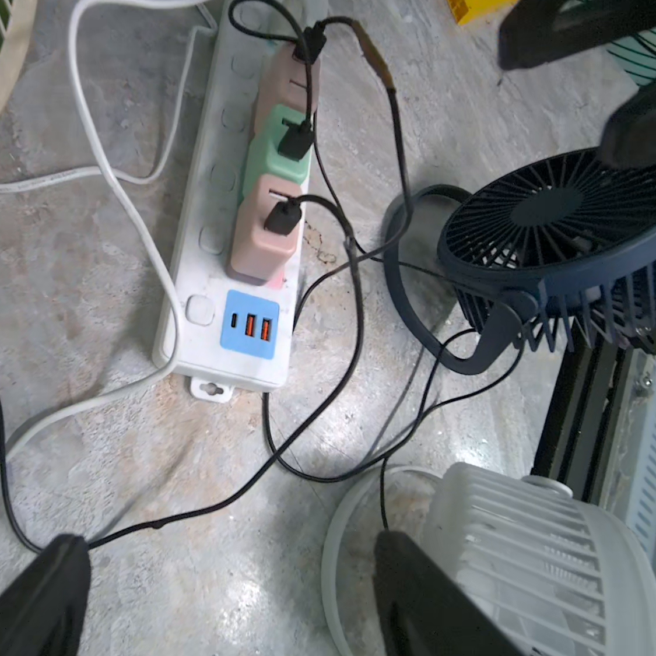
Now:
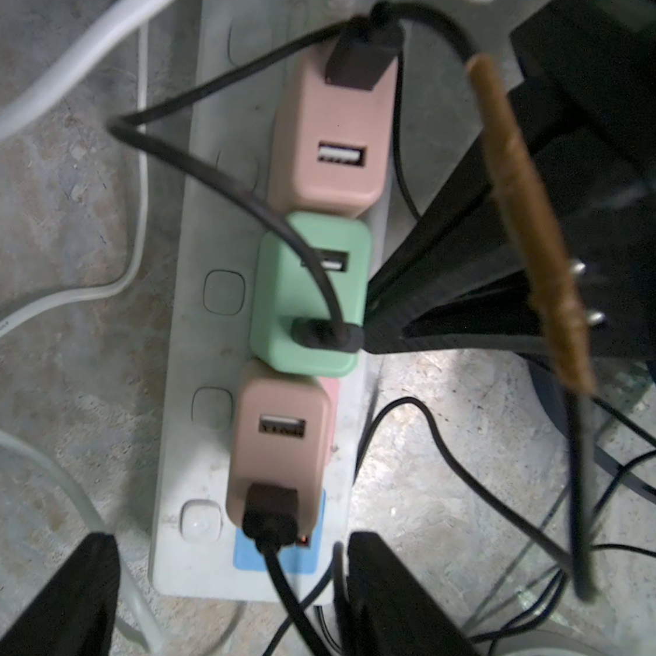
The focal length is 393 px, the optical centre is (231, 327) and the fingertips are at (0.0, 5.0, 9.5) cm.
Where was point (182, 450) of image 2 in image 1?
[191, 261]
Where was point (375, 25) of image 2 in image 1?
[315, 32]
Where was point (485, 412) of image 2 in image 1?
[366, 308]
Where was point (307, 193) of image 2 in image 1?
[285, 97]
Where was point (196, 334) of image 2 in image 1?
[205, 194]
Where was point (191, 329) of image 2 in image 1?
[203, 190]
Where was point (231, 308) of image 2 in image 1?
[227, 187]
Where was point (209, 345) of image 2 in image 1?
[213, 201]
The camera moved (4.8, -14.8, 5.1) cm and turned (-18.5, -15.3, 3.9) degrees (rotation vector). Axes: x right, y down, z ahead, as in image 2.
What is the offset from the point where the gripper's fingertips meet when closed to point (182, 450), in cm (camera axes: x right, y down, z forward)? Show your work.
In image 1: (191, 261)
Lens distortion: small
Without the rotation = (191, 261) rotated by (18.5, 15.3, -3.9) degrees = (289, 116)
Parallax in y = 116 − 450 = -334 px
Pixels from centre = 116 − 327 = -211 px
Depth = (focal length × move down − pixels from centre × move ahead) ÷ parallax = (393 × (-14.8) − (-211) × 5.1) ÷ (-334) = (-5816.4 − (-1076.1)) ÷ (-334) = -4740.3 ÷ (-334) = 14.2 cm
Right of the camera ≈ -1.8 cm
Down from the camera ≈ 4.2 cm
Offset = (right, down, depth) − fingertips = (-1.8, 4.2, 14.2) − (0.0, 5.0, 9.5) = (-1.8, -0.8, 4.7) cm
Between the fingers? no
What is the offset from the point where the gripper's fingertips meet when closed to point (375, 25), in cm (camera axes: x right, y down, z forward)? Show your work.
In image 1: (315, 32)
Lens distortion: small, but non-square pixels can throw off triangulation
Estimated depth ≈ 8.6 cm
Right of the camera ≈ 3.2 cm
Down from the camera ≈ -6.2 cm
Offset = (right, down, depth) − fingertips = (3.2, -6.2, 8.6) − (0.0, 5.0, 9.5) = (3.2, -11.2, -0.9) cm
Between the fingers? no
